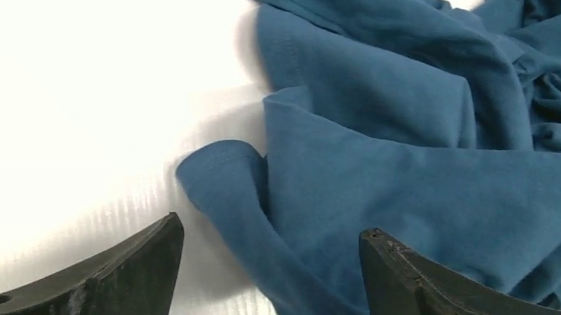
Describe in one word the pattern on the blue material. Plain
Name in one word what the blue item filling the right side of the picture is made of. Fabric
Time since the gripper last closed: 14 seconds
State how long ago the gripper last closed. The gripper last closed 14 seconds ago.
How far are the tips of the gripper jaws from the point at 271,228? Reply in plain English. Straight-line range from the fingertips to the point at 271,228: 14 mm.
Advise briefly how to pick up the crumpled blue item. Pinch a raised fold and lift gently.
